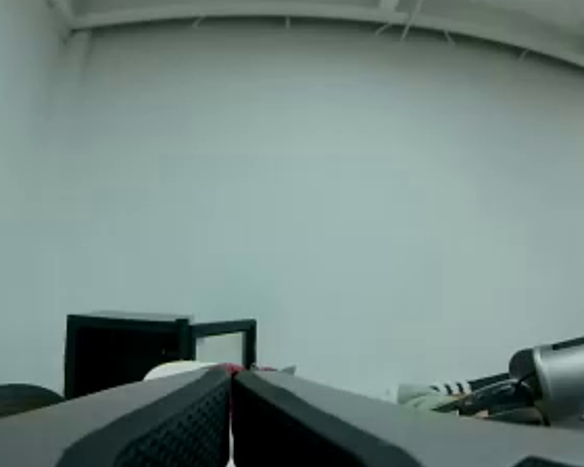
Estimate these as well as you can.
Q: Does the gap between the lens and point (x=1, y=290) exceed 2 ft? True or false?
A: true
Q: Can you tell how far point (x=238, y=224) is from the camera? Answer in a sentence.
A: Its depth is about 4.9 ft.
Q: Report the point-to-point distance between point (x=182, y=134) and point (x=297, y=282). Answer in a sentence.
A: They're about 3.2 ft apart.
Q: what is distance of point (x=182, y=134) to the camera
Tell me briefly.
A: Roughly 5.0 ft from the viewpoint.
Q: depth check: point (x=326, y=411) vs point (x=215, y=269), which is farther
Answer in a sentence.
A: Point (x=215, y=269) is deeper.
Q: What's nearer the camera in this picture, point (x=297, y=282) or point (x=384, y=42)? Answer in a sentence.
A: Point (x=297, y=282) is the nearer one.
